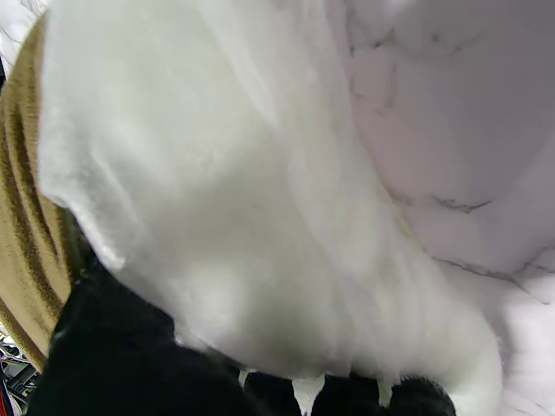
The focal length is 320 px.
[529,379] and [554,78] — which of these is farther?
[529,379]

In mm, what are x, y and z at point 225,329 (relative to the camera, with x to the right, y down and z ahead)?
(-12, 29, 73)

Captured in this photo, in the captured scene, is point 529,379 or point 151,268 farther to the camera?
point 529,379

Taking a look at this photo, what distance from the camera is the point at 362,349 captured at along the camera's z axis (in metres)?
0.085

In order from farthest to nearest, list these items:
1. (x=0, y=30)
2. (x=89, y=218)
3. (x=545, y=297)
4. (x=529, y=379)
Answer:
(x=0, y=30), (x=529, y=379), (x=545, y=297), (x=89, y=218)

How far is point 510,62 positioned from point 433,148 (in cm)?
3.1

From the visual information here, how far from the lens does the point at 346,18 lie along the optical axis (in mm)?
94

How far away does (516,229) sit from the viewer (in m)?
0.107

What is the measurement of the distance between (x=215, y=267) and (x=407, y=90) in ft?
0.256

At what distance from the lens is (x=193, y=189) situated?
2.95 inches

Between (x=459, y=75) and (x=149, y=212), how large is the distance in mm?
90

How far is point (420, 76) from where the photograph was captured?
0.094 m

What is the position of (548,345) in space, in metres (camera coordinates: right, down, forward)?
(0.116, 0.059, 0.131)

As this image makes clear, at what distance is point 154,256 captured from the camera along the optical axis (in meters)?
0.072

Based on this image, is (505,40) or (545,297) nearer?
(505,40)

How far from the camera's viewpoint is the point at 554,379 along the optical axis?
0.464ft

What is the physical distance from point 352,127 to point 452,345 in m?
0.077

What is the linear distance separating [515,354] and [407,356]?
0.318 feet

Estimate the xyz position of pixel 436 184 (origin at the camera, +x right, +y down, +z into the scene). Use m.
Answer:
(0.056, -0.008, 0.113)

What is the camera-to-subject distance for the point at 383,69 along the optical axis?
9.8cm

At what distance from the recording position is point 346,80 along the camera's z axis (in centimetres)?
9.8

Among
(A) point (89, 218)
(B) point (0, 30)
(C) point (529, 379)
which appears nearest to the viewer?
(A) point (89, 218)
